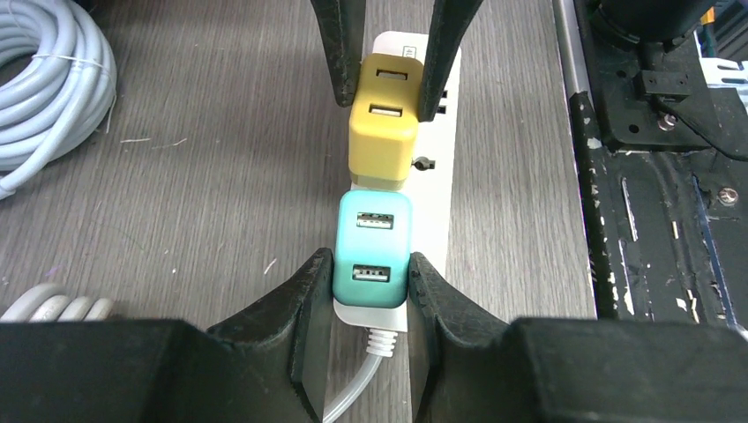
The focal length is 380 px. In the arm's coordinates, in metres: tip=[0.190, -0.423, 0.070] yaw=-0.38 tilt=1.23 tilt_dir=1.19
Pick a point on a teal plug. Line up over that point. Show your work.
Teal plug: pixel (375, 218)
Spot straight below the gripper: (367, 259)
Error right in the picture ≈ 0.003 m
Error up in the picture ≈ 0.010 m
Picture right, in the arm's axes = (cos(yaw), sin(yaw)) = (cos(-0.38), sin(-0.38)) = (0.929, -0.371)
Picture up, in the arm's axes = (-sin(yaw), cos(yaw)) = (0.371, 0.929)
Move = error right * picture right + error up * picture up = 0.003 * (0.929, -0.371) + 0.010 * (0.371, 0.929) = (0.006, 0.008) m
Target = tip + move = (0.190, -0.423) + (0.006, 0.008) = (0.196, -0.415) m
Length of the move = sqrt(0.006^2 + 0.008^2) = 0.010 m
Lined up before moving (within 0.02 m)? 0.010 < 0.02, so yes
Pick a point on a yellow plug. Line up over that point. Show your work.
Yellow plug: pixel (383, 123)
Spot straight below the gripper: (367, 259)
Error right in the picture ≈ 0.005 m
Error up in the picture ≈ 0.043 m
Picture right, in the arm's axes = (cos(yaw), sin(yaw)) = (cos(-0.38), sin(-0.38)) = (0.929, -0.371)
Picture up, in the arm's axes = (-sin(yaw), cos(yaw)) = (0.371, 0.929)
Move = error right * picture right + error up * picture up = 0.005 * (0.929, -0.371) + 0.043 * (0.371, 0.929) = (0.021, 0.038) m
Target = tip + move = (0.190, -0.423) + (0.021, 0.038) = (0.211, -0.385) m
Length of the move = sqrt(0.021^2 + 0.038^2) = 0.043 m
Lined up before moving (within 0.02 m)? 0.043 >= 0.02, so no
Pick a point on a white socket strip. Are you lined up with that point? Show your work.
White socket strip: pixel (427, 189)
Spot straight below the gripper: (367, 259)
Error right in the picture ≈ 0.029 m
Error up in the picture ≈ 0.042 m
Picture right, in the arm's axes = (cos(yaw), sin(yaw)) = (cos(-0.38), sin(-0.38)) = (0.929, -0.371)
Picture up, in the arm's axes = (-sin(yaw), cos(yaw)) = (0.371, 0.929)
Move = error right * picture right + error up * picture up = 0.029 * (0.929, -0.371) + 0.042 * (0.371, 0.929) = (0.043, 0.028) m
Target = tip + move = (0.190, -0.423) + (0.043, 0.028) = (0.233, -0.395) m
Length of the move = sqrt(0.043^2 + 0.028^2) = 0.051 m
Lined up (within 0.02 m)? 0.051 >= 0.02, so no
